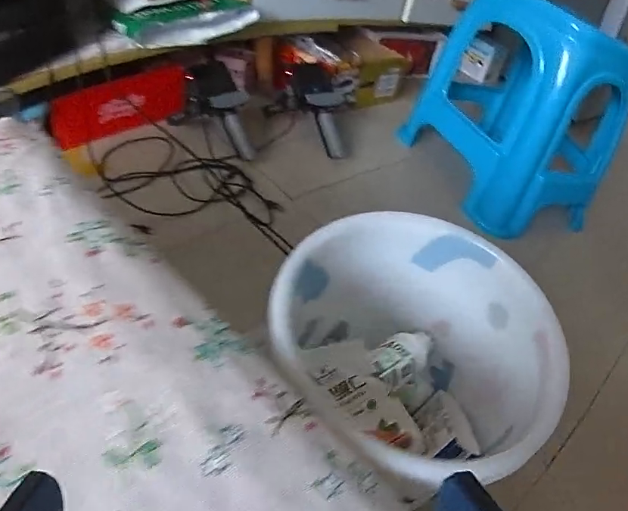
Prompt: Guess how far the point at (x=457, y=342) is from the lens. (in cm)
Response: I'd say 34.9 cm.

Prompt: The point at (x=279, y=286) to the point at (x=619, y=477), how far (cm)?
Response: roughly 71.1 cm

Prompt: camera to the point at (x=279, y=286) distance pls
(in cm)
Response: About 28.0 cm.

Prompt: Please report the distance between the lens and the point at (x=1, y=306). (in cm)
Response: The point at (x=1, y=306) sits about 20.4 cm away.

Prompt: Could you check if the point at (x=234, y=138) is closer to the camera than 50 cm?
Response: no

